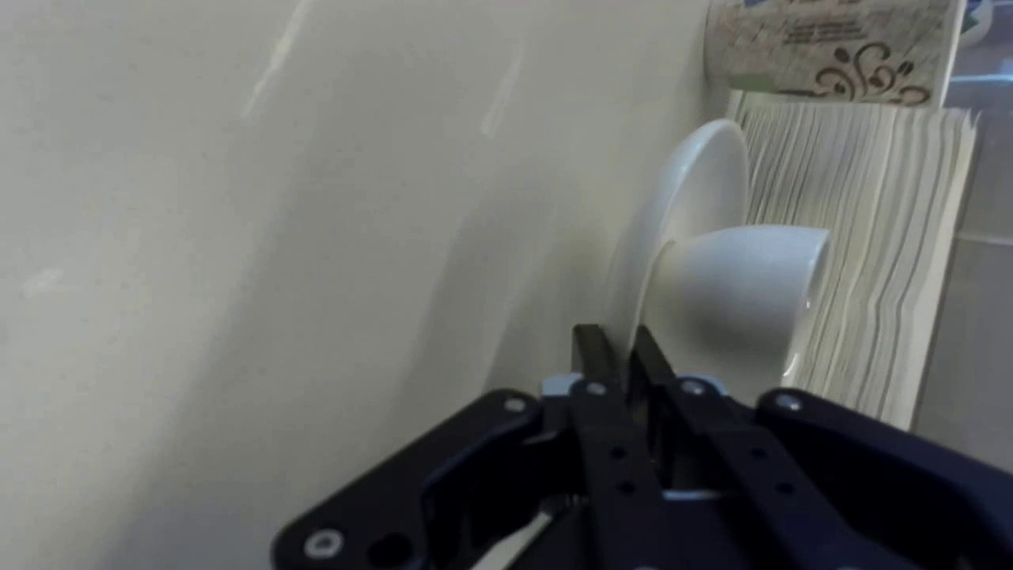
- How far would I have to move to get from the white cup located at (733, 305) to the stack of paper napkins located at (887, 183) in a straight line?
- ~25.3 cm
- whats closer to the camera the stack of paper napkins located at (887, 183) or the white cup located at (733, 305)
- the white cup
